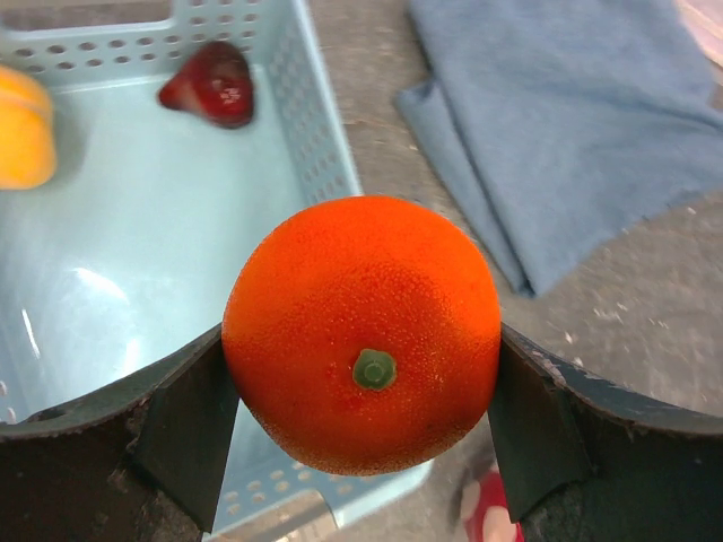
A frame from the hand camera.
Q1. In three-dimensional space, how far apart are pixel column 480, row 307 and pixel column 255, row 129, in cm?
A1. Around 24.4 cm.

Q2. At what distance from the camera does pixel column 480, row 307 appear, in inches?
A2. Estimated at 4.3 in.

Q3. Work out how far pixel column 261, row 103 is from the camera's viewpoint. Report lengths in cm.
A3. Pixel column 261, row 103 sits about 30.3 cm away.

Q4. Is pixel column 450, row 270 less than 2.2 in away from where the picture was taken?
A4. No.

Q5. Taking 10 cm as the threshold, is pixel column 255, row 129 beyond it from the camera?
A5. Yes.

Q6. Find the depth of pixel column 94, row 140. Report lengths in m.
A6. Its depth is about 0.266 m.

